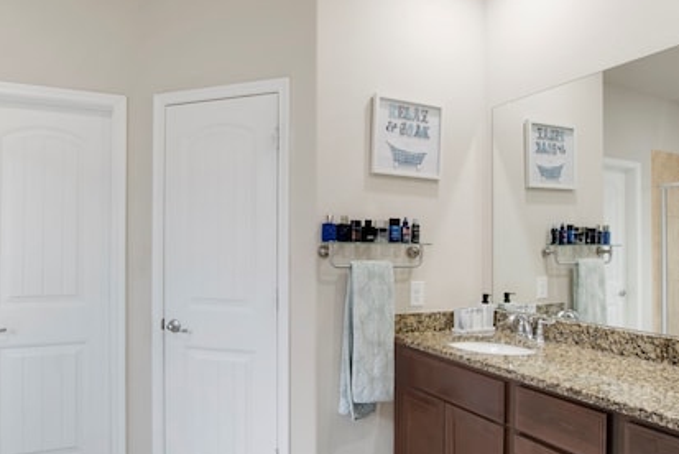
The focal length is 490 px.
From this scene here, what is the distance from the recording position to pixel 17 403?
2.45 m

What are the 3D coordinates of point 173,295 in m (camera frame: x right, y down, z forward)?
(-0.85, 0.35, 2.50)

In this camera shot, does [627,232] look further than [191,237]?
No

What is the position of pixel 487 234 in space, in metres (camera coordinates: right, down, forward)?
(0.79, 0.04, 2.65)

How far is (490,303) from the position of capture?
2.58 m

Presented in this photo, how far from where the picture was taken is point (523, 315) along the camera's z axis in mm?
2368

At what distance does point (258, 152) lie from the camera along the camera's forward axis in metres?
2.38

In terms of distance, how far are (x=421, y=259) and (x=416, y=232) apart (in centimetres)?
16

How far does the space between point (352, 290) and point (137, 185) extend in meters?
1.27

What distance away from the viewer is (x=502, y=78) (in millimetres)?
2631

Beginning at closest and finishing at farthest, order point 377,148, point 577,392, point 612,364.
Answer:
point 577,392, point 612,364, point 377,148

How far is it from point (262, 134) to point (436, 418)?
1.52 m

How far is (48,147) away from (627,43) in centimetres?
274

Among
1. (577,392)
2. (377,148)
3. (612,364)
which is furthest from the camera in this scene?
(377,148)

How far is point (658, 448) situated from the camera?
128 centimetres

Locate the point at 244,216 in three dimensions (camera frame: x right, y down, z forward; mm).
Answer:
(-464, -50, 2392)

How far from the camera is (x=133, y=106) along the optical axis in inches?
102

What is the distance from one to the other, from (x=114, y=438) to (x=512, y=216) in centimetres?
236

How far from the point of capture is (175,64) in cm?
255

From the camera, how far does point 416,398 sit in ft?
7.36

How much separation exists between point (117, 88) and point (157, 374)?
150cm

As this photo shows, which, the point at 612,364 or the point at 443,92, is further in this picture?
the point at 443,92

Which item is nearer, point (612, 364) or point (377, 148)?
point (612, 364)
